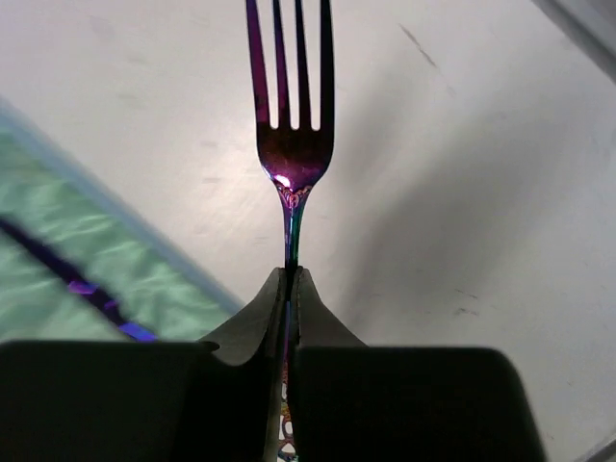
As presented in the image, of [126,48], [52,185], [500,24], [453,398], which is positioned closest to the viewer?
[453,398]

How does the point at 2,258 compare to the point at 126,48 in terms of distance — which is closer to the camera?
the point at 126,48

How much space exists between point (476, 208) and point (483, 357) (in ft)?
0.700

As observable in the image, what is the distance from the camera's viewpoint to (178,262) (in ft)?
0.838

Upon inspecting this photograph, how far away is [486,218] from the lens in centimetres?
22.7

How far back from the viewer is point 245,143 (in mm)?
236

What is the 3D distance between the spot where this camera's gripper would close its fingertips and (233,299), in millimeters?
118

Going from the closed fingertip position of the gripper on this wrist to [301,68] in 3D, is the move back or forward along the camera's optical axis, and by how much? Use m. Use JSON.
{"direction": "back", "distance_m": 0.023}

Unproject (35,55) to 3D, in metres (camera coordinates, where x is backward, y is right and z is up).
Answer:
(-0.242, -0.177, 0.118)

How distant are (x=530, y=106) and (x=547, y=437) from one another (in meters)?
0.215

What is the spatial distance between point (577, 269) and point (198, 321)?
24.6 cm

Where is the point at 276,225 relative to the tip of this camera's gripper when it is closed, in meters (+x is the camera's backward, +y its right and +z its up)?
(-0.094, -0.014, 0.024)

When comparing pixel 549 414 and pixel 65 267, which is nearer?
pixel 549 414

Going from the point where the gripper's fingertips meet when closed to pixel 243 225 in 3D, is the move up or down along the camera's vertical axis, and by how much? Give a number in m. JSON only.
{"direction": "up", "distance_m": 0.024}

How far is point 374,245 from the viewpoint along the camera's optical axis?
0.782 ft

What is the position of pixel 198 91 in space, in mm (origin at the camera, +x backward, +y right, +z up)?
(-234, -68, 90)

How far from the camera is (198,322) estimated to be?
262 mm

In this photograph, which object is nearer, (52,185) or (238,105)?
(238,105)

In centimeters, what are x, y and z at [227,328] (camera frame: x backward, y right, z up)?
(-8.7, -1.9, -2.1)

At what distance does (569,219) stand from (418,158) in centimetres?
9.7

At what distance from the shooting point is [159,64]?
233 mm

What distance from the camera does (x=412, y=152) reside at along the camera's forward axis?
0.225m

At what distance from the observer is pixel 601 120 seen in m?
0.211

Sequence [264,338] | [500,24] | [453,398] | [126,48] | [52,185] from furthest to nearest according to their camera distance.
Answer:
[52,185] > [126,48] > [500,24] > [264,338] > [453,398]

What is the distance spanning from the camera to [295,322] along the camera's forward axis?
0.091m

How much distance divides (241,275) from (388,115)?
138 millimetres
